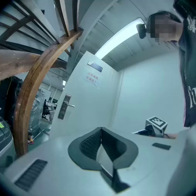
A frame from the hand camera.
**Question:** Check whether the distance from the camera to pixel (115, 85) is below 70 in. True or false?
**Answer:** True.

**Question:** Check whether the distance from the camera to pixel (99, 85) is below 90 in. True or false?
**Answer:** True.

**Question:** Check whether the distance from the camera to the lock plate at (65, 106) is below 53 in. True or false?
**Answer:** True.

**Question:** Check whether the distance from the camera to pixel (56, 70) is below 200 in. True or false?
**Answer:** True.

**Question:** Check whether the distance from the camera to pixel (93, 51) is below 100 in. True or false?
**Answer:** True.

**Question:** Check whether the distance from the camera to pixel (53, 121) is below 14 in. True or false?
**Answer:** False.

